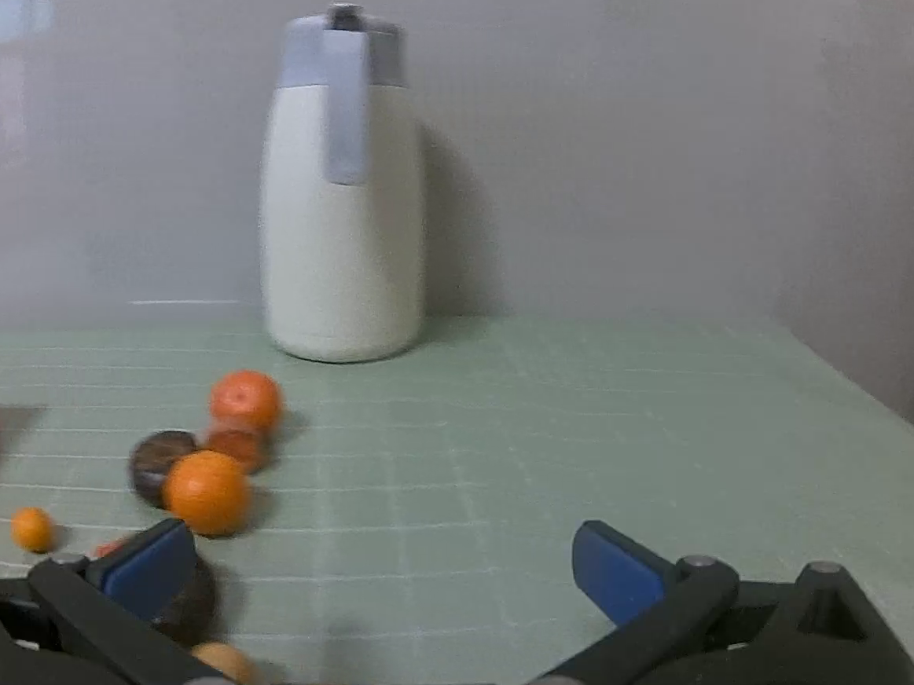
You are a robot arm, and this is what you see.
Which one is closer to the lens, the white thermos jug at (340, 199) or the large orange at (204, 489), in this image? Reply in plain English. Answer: For the white thermos jug at (340, 199) versus the large orange at (204, 489), closer to the camera is the large orange.
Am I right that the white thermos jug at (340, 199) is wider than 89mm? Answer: Yes
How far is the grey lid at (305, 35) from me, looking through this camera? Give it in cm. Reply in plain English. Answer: The camera is separated from the grey lid at (305, 35) by 34.6cm.
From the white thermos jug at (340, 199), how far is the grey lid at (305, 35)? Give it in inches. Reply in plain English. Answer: The real-world distance between the white thermos jug at (340, 199) and the grey lid at (305, 35) is approximately 4.8in.
